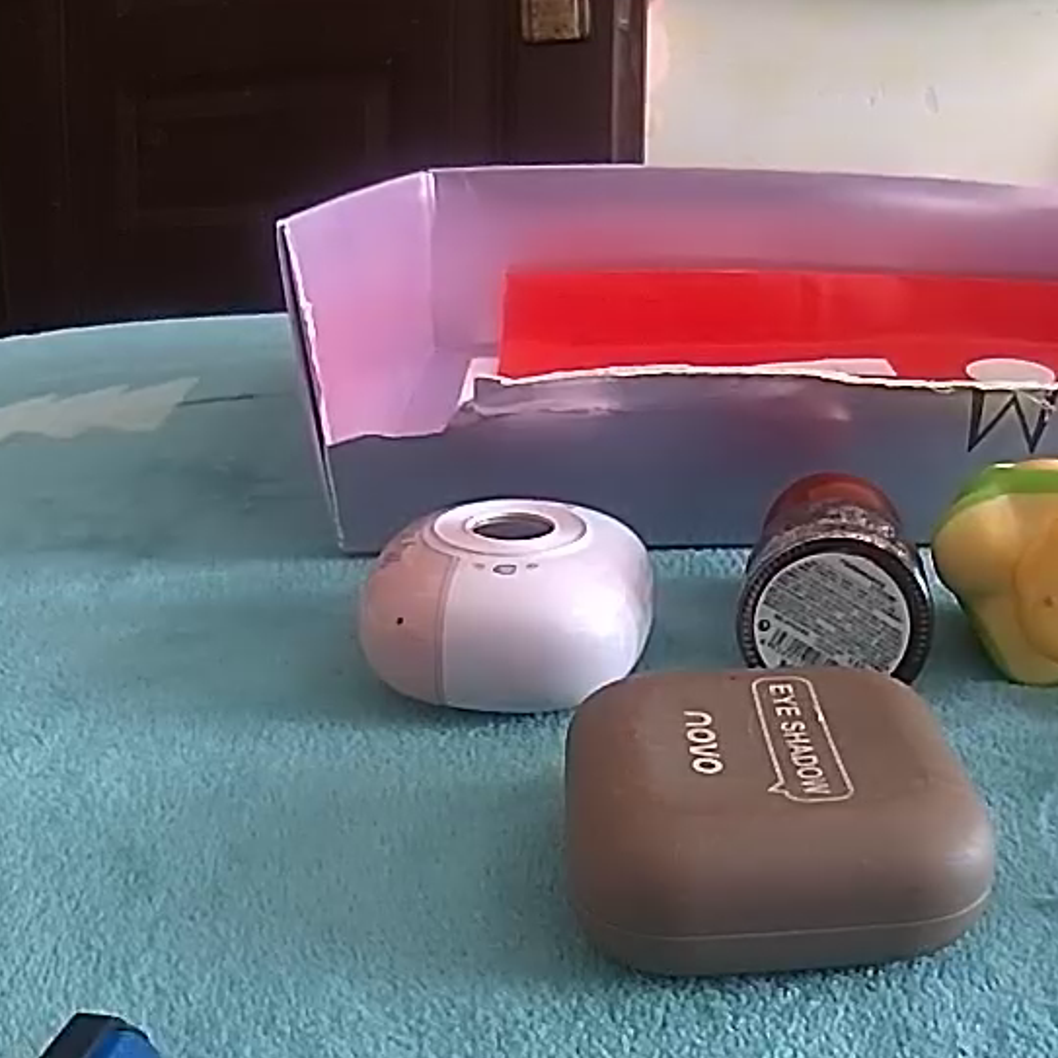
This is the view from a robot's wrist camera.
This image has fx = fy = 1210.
Q1. Would it be false to say the dark jar is to the right of the yellow-green toy from the camera's view?
A. no
B. yes
A1. B.

Q2. A crop window starts centred on the image; to bring it closer to the yellow-green toy, should it slide right or left?
A. left
B. right
A2. B.

Q3. If only the right half of the picture were kept, would the part of the open box near <920, 464> be cropped out?
A. no
B. yes
A3. A.

